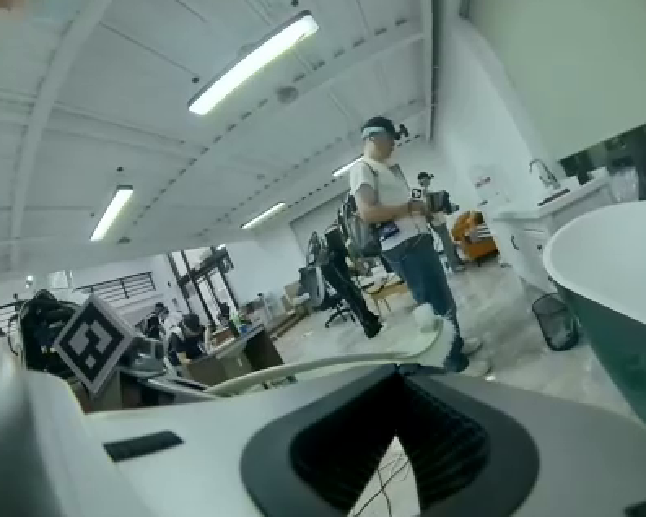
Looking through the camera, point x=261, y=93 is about 2.41 m away.
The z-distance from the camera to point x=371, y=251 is 1.38 m.
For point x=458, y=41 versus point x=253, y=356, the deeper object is point x=253, y=356.
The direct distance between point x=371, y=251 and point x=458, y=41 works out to 2.16 m.
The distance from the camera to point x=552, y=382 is 0.78 m.
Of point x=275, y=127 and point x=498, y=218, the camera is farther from point x=275, y=127.
